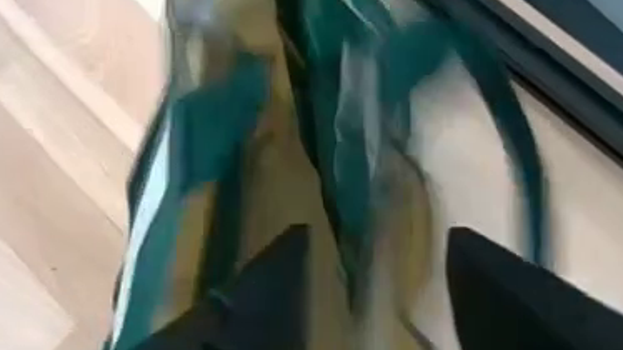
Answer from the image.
The depth at the spot at (553, 219) is twenty-six centimetres.
The distance between the camera and the spot at (45, 197) comes out to twenty-nine centimetres.
Measured from the camera, the farther of the spot at (622, 149) and the spot at (57, 159) is the spot at (57, 159).
From the viewpoint of this photo, the spot at (570, 289) is eight centimetres away.
The depth at the spot at (503, 82) is twenty-seven centimetres.
In this image, the depth of the spot at (515, 59) is roughly twenty-six centimetres.
